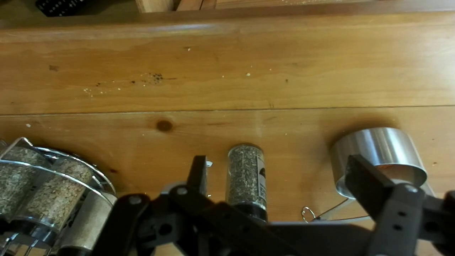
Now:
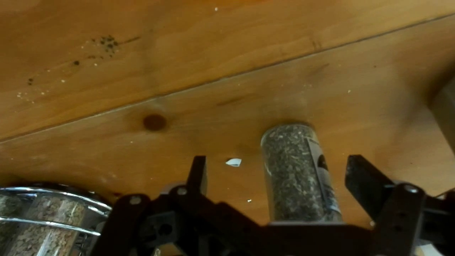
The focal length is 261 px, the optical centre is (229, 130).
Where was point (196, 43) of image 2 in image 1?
[207, 89]
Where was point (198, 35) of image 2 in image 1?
[209, 85]
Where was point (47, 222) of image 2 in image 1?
[68, 176]
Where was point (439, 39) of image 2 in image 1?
[333, 118]
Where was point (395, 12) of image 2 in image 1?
[312, 100]
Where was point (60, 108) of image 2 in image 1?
[107, 103]
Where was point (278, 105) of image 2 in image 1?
[244, 133]
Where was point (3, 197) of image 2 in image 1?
[35, 153]
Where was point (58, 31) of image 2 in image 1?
[131, 64]
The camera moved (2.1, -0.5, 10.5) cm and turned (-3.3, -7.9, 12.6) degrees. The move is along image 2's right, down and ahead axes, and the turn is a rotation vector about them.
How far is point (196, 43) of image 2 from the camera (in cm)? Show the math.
Match in image 1: (207, 89)
Lens distortion: small
Without the rotation = (207, 89) rotated by (3.3, 7.9, -12.6) degrees = (233, 76)
Disparity in x = 233 - 196 = 37 px
Pixels from centre = 233 - 229 = 4 px
Depth = (focal length × move right - pixels from centre × move ahead) / disparity = (261 × 2.1 - 4 × 10.5) / 37 = (548.1 - 42) / 37 = 506.1 / 37 = 13.7 cm
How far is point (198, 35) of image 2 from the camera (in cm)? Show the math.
Match in image 1: (209, 85)
Lens distortion: small
Without the rotation = (209, 85) rotated by (3.3, 7.9, -12.6) degrees = (234, 71)
Disparity in x = 234 - 198 = 36 px
Pixels from centre = 234 - 229 = 5 px
Depth = (focal length × move right - pixels from centre × move ahead) / disparity = (261 × 2.1 - 5 × 10.5) / 36 = (548.1 - 52.5) / 36 = 495.6 / 36 = 13.8 cm
